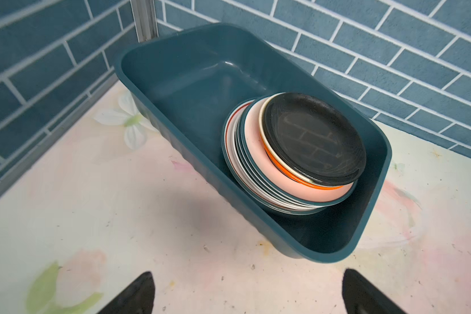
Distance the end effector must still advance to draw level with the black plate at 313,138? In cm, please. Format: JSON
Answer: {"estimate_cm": 19.7}
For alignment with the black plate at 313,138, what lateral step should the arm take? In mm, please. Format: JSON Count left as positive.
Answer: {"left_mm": -96}
